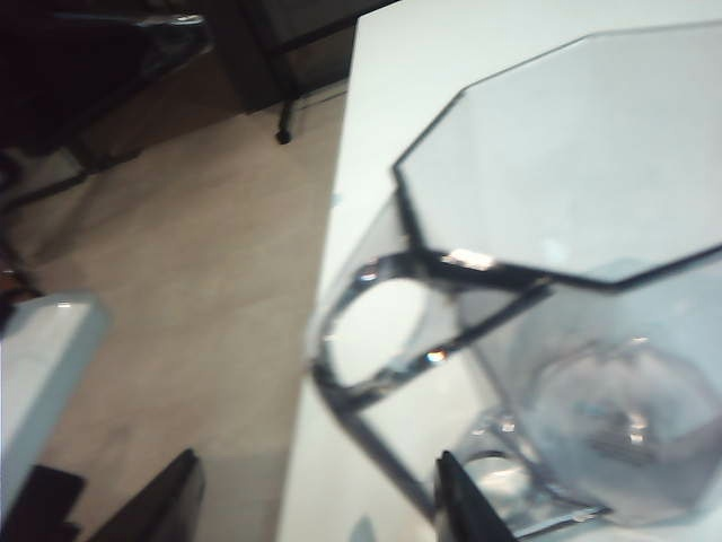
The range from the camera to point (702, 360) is 6.4 inches.
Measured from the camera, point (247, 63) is 106.2 inches away.
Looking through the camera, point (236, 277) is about 66.5 inches away.
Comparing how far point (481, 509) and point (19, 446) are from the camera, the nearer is point (481, 509).
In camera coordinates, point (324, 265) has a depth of 10.6 inches.
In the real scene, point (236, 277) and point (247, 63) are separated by 59.2 inches, point to point.
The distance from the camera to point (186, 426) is 50.2 inches.
